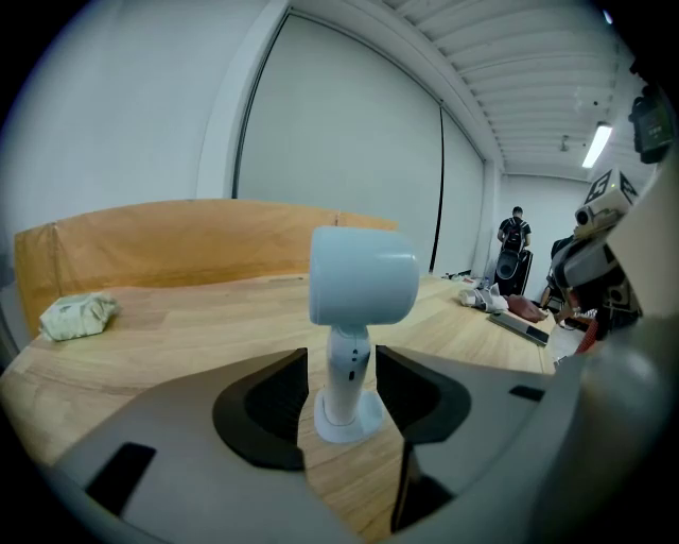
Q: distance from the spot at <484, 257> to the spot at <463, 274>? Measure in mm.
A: About 562 millimeters.
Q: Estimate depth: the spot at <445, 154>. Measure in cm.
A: The spot at <445, 154> sits about 131.4 centimeters away.
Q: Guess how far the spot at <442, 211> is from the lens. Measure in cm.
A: Roughly 145.8 centimeters.
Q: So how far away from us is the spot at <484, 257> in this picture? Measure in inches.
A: It's roughly 79.9 inches from the lens.
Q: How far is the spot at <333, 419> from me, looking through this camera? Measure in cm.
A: Its depth is about 10.5 centimeters.
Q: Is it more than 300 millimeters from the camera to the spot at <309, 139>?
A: yes
